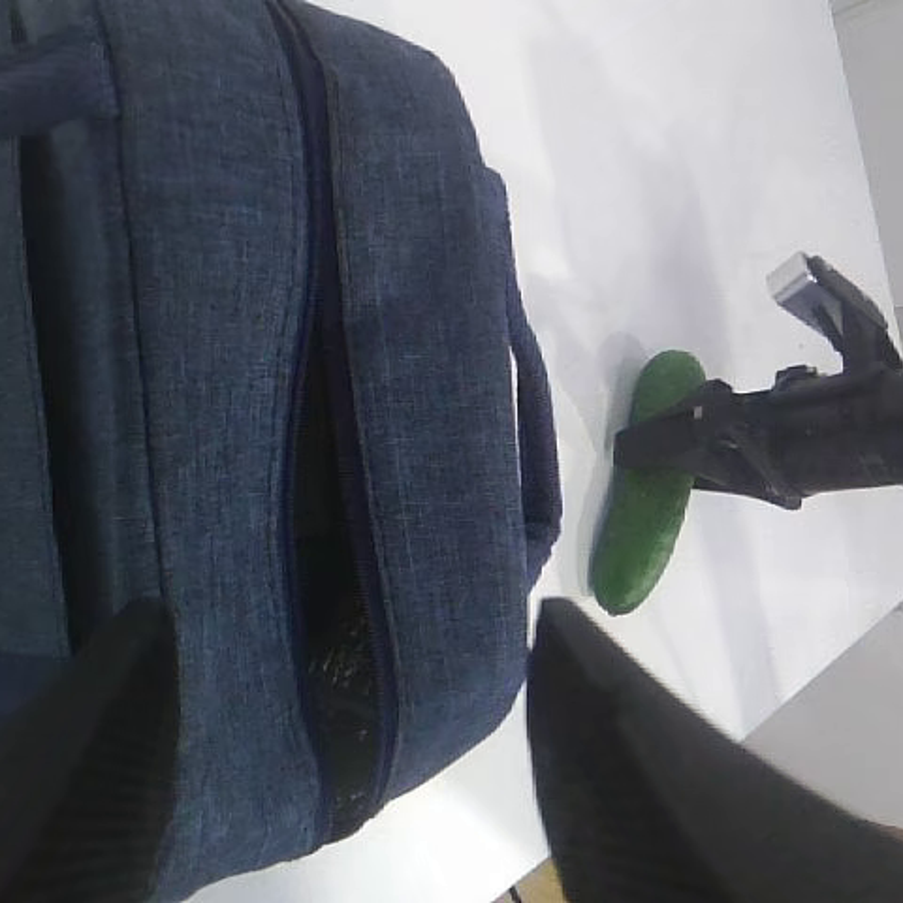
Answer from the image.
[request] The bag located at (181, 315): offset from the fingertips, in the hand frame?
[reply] 3.4 cm to the left, 2.7 cm up and 7.6 cm forward
